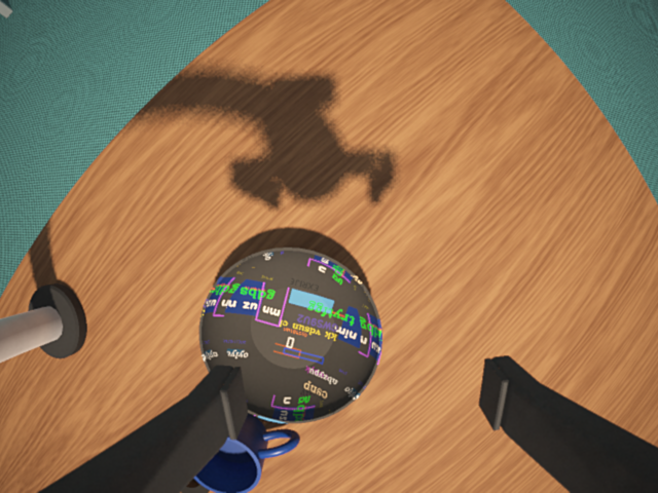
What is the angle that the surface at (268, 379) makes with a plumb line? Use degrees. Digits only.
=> 51
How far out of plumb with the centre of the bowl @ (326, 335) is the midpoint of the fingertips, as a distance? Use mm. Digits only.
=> 57
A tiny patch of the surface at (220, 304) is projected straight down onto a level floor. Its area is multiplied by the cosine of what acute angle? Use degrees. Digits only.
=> 55
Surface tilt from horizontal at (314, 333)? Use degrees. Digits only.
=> 0
